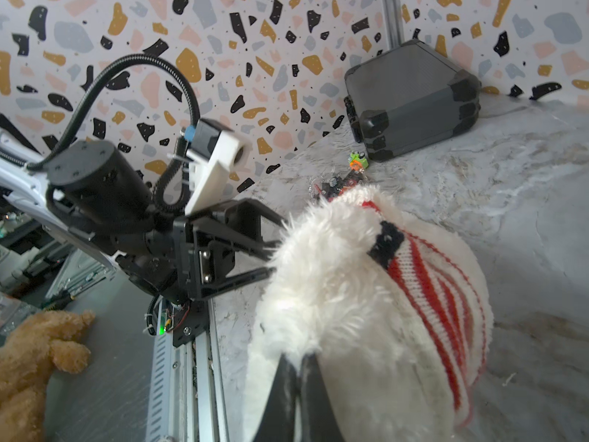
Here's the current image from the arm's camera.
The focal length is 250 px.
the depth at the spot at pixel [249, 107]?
689 mm
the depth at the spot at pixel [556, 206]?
330 mm
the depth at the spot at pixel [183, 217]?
227 mm
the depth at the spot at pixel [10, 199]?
315 mm
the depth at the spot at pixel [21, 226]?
973 mm
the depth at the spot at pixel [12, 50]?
496 mm
